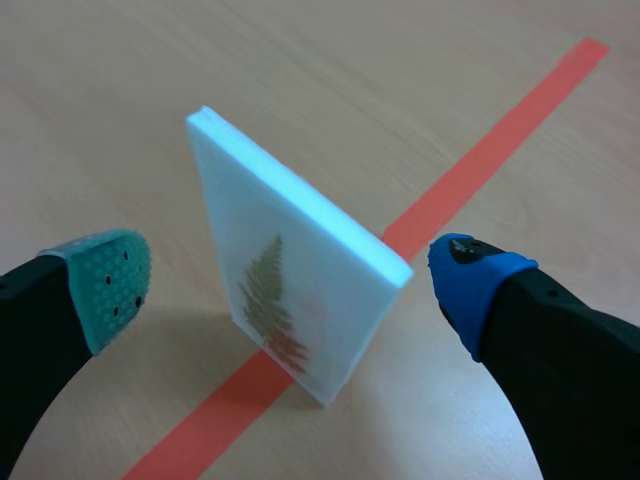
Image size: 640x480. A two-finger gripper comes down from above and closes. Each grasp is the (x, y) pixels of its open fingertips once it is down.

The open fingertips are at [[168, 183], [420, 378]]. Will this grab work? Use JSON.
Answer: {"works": true}

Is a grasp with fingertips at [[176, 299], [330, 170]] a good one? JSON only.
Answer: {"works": true}

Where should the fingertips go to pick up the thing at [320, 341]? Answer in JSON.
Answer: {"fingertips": [[208, 310], [348, 194]]}

